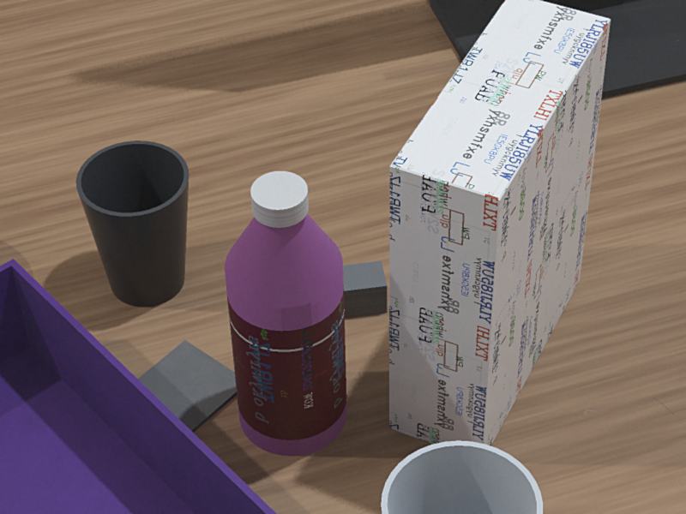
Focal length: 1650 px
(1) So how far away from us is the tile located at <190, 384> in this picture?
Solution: about 1010 mm
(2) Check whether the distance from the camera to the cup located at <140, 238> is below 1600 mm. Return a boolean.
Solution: true
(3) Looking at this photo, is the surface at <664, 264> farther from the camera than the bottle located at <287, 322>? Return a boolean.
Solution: true
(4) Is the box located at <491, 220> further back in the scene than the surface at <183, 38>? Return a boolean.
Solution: false
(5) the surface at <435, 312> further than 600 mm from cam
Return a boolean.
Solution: true
